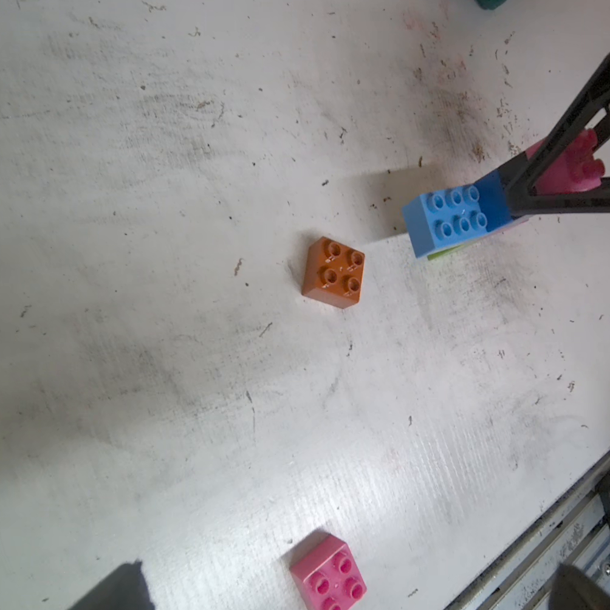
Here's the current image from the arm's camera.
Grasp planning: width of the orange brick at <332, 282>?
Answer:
about 3.5 centimeters
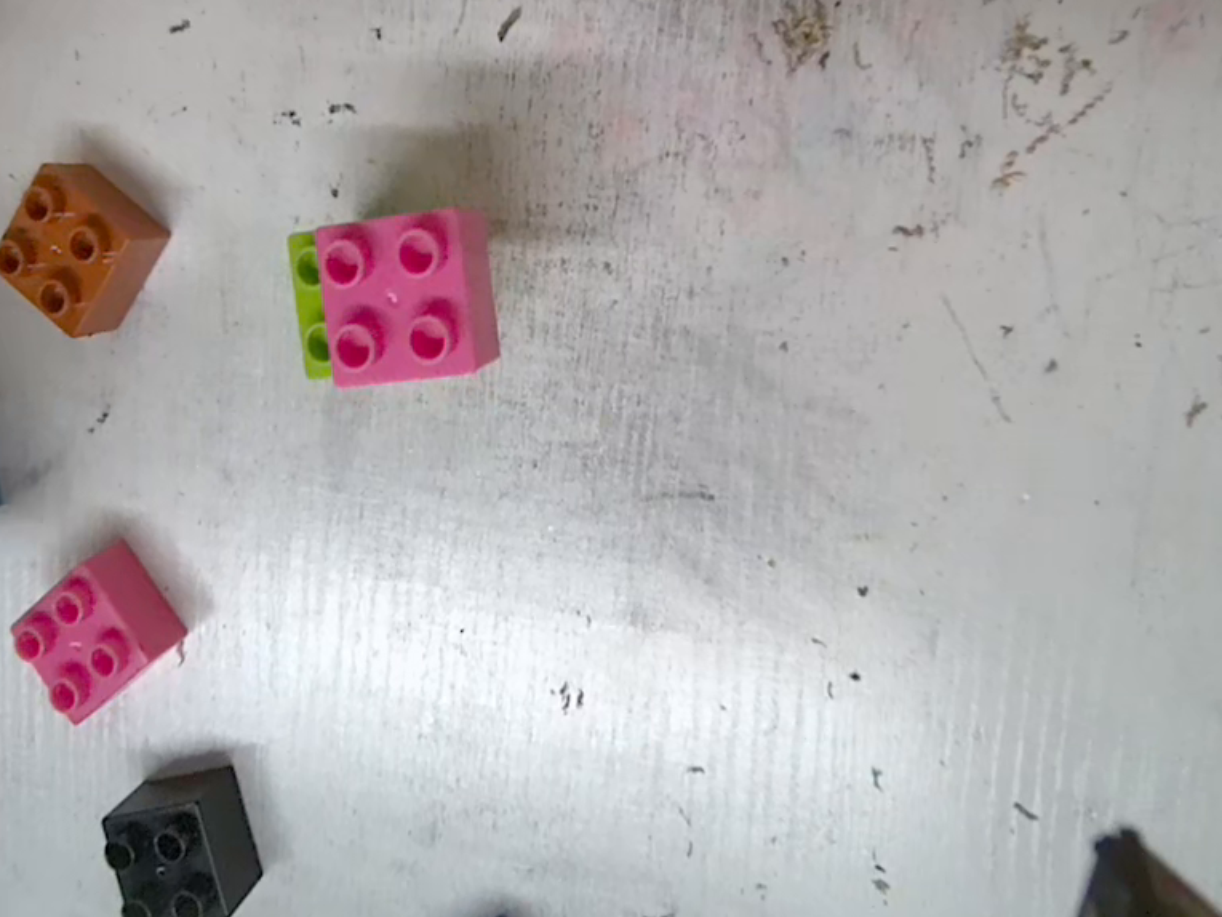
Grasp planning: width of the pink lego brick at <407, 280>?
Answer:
about 3.5 centimeters
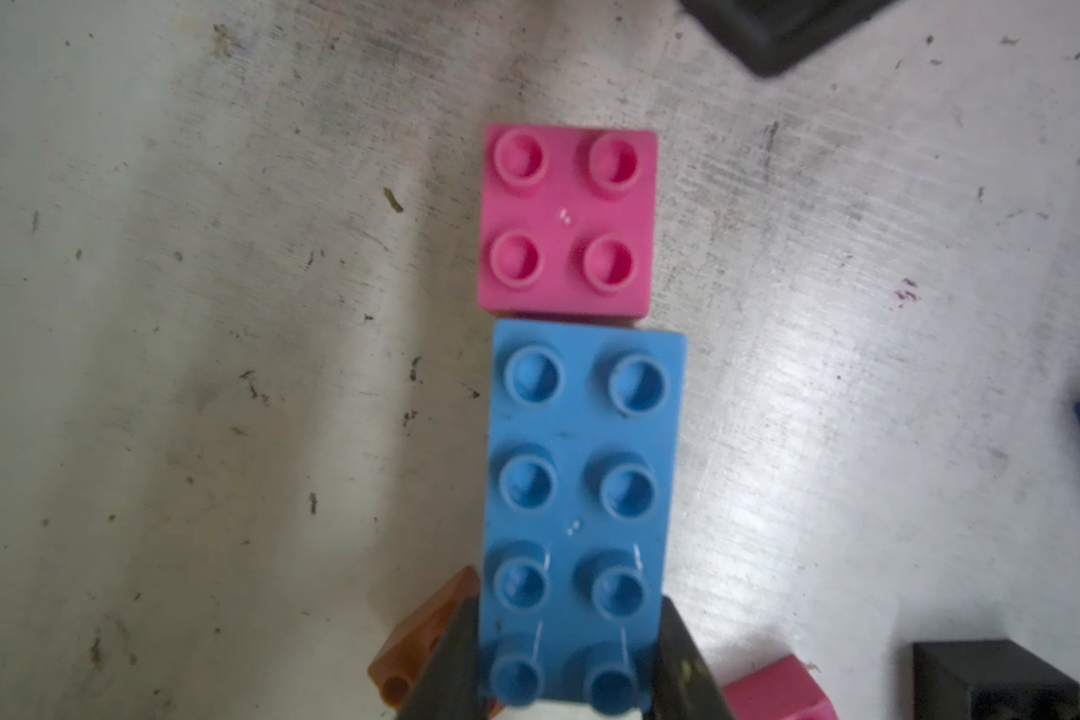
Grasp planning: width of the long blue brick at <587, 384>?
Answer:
about 3.3 centimeters
